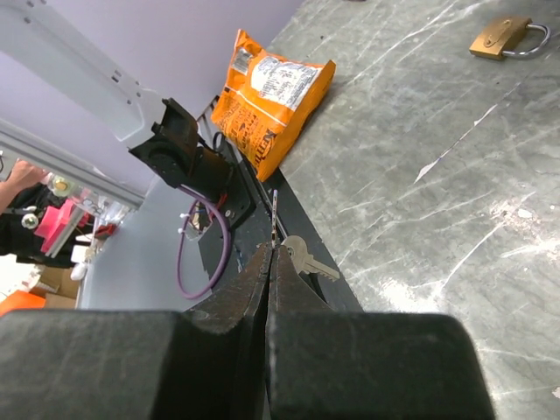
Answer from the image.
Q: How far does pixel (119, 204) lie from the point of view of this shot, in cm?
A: ~83.0 cm
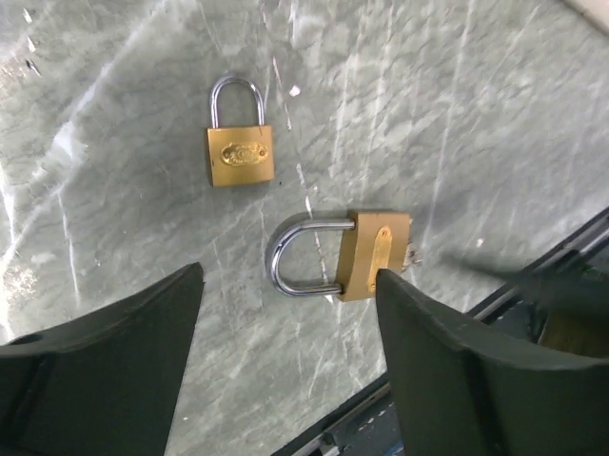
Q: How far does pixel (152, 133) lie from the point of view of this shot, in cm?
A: ~18.5 cm
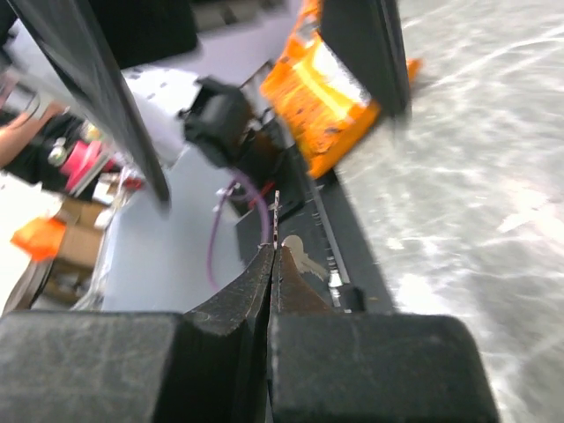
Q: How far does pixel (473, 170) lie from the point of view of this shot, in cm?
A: ~30.5 cm
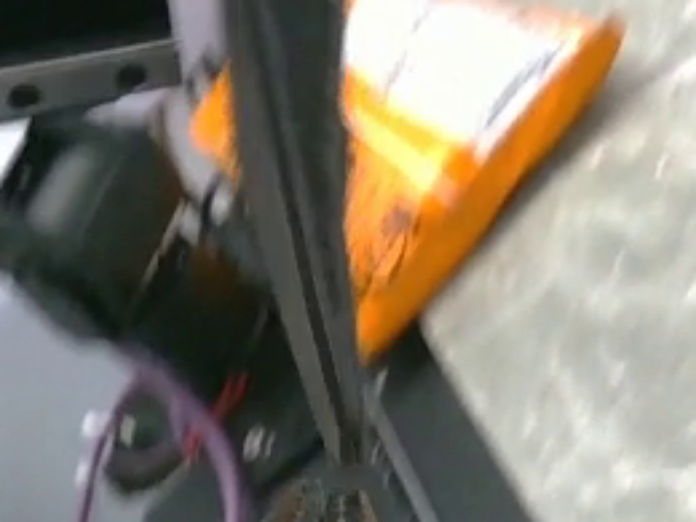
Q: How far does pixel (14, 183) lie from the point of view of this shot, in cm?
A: ~44.0 cm
